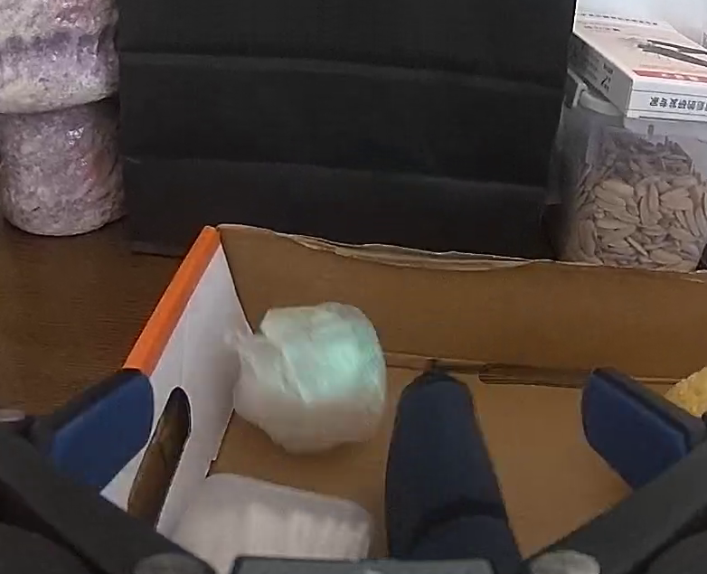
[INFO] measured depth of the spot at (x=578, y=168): 38.7cm
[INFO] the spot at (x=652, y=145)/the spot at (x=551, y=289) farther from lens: the spot at (x=652, y=145)
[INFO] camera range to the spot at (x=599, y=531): 6.9cm
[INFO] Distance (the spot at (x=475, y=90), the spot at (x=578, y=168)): 8.4cm
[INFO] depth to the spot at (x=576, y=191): 39.4cm
